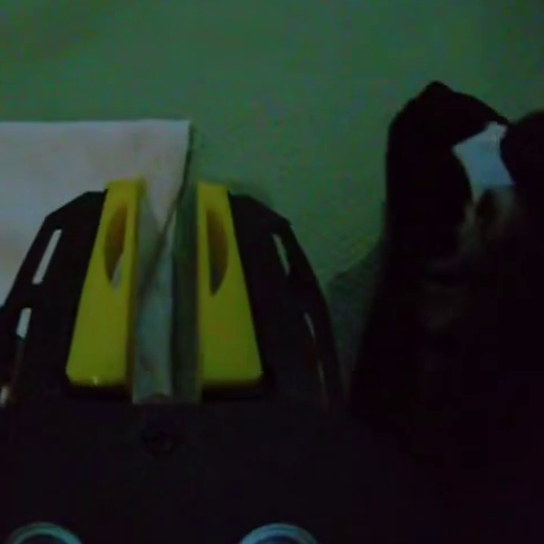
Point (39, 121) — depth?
25.0 cm
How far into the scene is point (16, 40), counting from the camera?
23.7 cm
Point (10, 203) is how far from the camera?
23.8 cm
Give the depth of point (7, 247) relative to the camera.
23.9 cm
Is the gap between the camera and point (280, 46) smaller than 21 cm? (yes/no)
no
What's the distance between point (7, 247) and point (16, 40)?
27.5 cm
